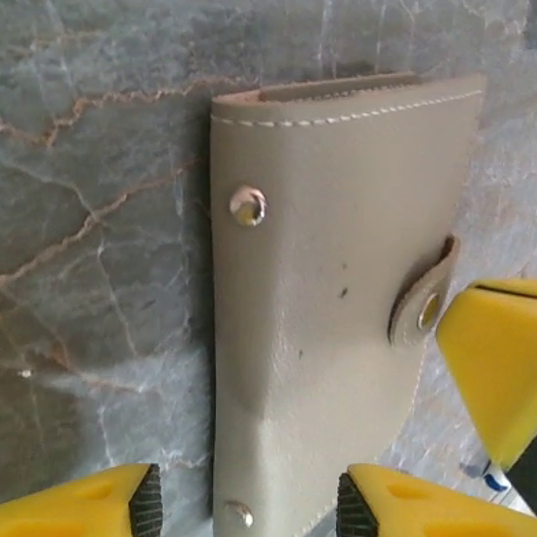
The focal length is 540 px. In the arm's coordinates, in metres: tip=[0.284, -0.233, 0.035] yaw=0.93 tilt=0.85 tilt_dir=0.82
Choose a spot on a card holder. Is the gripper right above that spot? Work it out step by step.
Card holder: pixel (338, 175)
Spot straight below the gripper: (158, 423)
Gap right in the image ≈ 0.031 m
Gap up in the image ≈ 0.047 m
Image right, in the arm's axes = (cos(yaw), sin(yaw)) = (cos(0.93), sin(0.93)) = (0.598, 0.802)
Image up, in the arm's axes = (-sin(yaw), cos(yaw)) = (-0.802, 0.598)
Move = gap right × image right + gap up × image up = 0.031 × (0.598, 0.802) + 0.047 × (-0.802, 0.598) = (-0.019, 0.053) m
Goal = tip + move = (0.284, -0.233) + (-0.019, 0.053) = (0.265, -0.180) m
Length of the move = √((-0.019)² + 0.053²) = 0.056 m
Lined up (within 0.02 m)? 0.056 ≥ 0.02, so no
